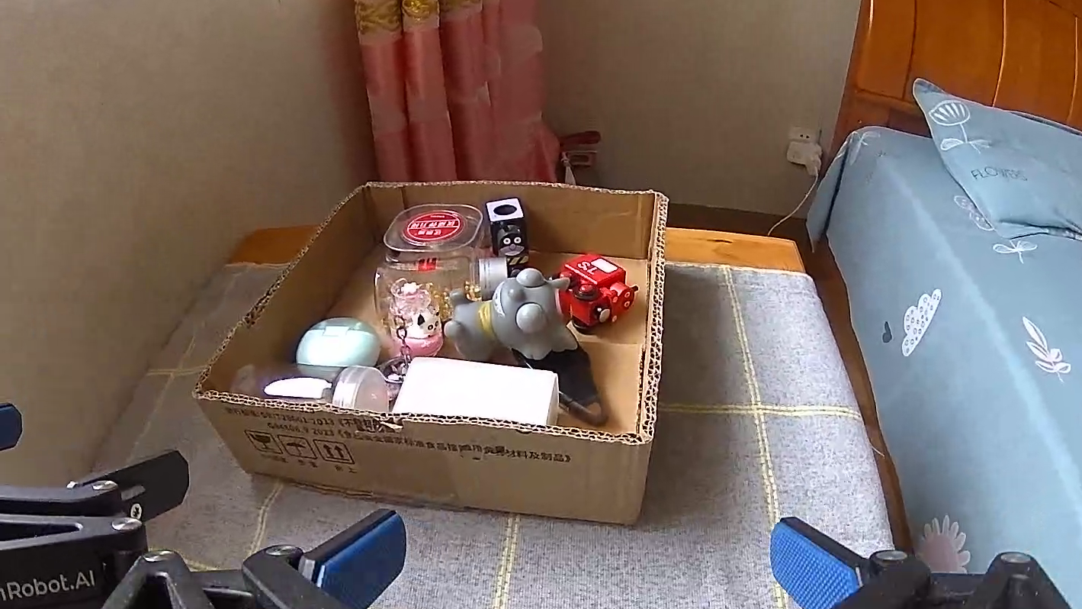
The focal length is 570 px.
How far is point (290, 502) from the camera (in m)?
0.306
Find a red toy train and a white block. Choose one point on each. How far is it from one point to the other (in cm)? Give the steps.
Red toy train: pixel (598, 295), depth ≈ 37.7 cm
White block: pixel (463, 388), depth ≈ 29.8 cm
Offset across the image ≈ 9.6 cm
Depth offset = 37.7 - 29.8 = 7.9 cm
Distance = √(offset across the image² + depth offset²) = √(9.6² + 7.9²) = 12.4 cm
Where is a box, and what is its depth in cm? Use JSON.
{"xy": [569, 468], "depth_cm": 26.5}
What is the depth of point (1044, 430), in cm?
49.5
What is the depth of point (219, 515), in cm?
29.5
